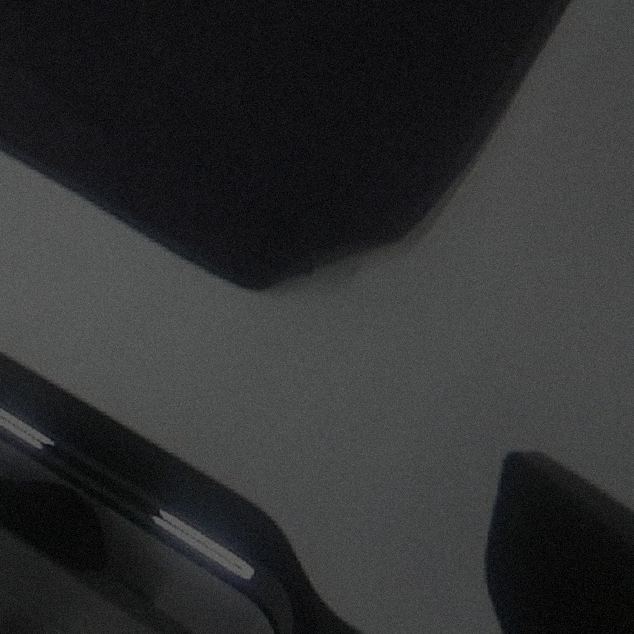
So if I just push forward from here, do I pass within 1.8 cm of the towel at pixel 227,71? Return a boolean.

false

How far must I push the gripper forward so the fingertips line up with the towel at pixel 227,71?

32.6 cm

